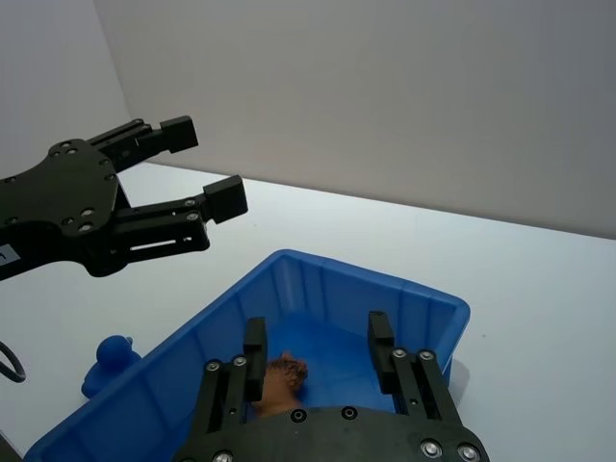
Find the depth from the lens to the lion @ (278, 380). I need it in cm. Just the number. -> 28.4
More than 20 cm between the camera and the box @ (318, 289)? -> yep
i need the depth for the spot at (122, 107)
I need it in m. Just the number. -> 0.805
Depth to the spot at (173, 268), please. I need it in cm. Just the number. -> 49.2
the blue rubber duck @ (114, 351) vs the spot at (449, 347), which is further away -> blue rubber duck @ (114, 351)
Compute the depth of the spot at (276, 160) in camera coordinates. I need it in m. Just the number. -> 0.659
